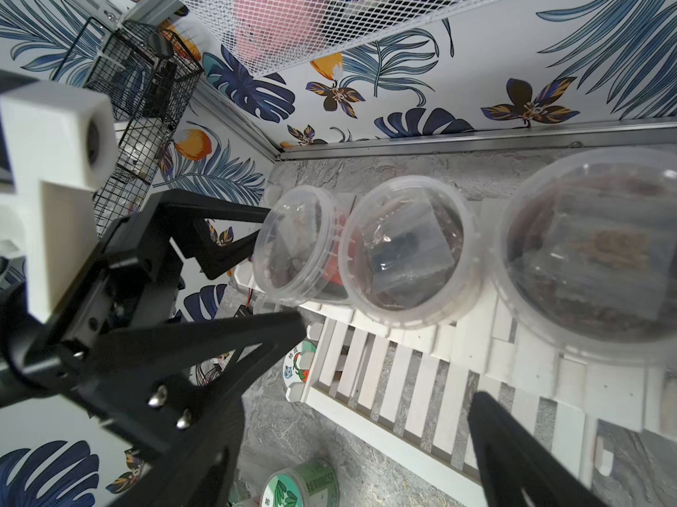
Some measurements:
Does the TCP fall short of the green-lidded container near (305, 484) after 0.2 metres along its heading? no
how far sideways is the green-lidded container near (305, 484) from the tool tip Should be 77 millimetres left.
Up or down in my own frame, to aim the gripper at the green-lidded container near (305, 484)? Move the gripper down.
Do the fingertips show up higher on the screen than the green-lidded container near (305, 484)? Yes.
